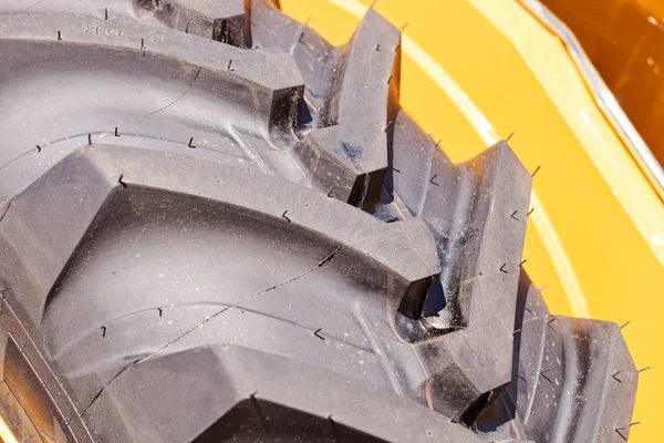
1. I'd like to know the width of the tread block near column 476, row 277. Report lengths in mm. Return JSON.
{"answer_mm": 56}
